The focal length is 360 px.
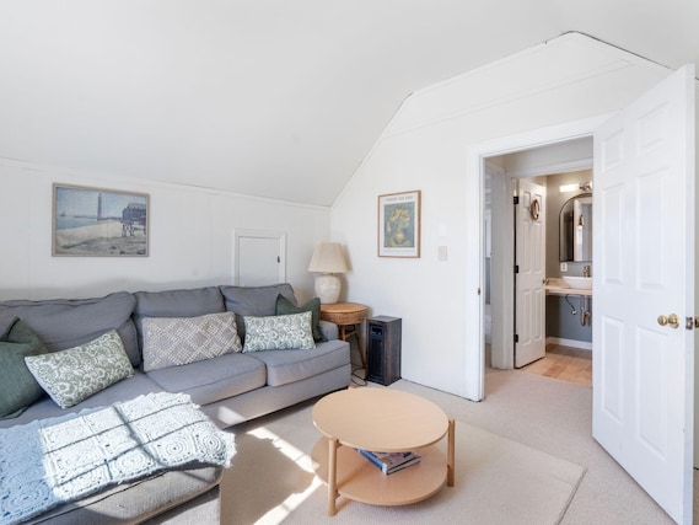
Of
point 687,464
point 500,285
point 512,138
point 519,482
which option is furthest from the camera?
point 500,285

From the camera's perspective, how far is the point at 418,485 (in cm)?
167

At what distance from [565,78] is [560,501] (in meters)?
2.53

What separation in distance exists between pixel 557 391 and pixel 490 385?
52 cm

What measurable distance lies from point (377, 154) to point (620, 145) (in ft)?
6.59

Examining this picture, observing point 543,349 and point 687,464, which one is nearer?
point 687,464

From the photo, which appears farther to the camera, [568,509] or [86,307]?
[86,307]

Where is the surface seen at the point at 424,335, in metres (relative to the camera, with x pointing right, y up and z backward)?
(0.67, -0.65, -3.28)

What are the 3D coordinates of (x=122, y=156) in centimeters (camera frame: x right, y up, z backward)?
(-162, 75, -249)

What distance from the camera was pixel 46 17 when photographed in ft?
5.39

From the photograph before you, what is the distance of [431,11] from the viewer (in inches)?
86.7

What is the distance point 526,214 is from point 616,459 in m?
2.53

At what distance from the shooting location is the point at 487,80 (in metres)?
2.86

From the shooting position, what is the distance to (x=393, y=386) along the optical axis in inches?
128

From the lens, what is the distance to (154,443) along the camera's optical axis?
1316 mm

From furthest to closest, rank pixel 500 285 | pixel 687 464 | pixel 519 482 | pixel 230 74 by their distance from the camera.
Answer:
pixel 500 285 > pixel 230 74 > pixel 519 482 > pixel 687 464

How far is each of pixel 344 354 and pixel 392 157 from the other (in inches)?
74.6

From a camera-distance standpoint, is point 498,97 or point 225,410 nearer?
point 225,410

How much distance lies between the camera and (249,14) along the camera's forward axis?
197 centimetres

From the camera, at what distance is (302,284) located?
389 cm

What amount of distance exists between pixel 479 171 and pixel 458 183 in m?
0.18

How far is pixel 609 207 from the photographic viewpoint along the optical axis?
217 centimetres

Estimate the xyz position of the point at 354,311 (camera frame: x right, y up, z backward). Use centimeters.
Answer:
(4, -45, -332)
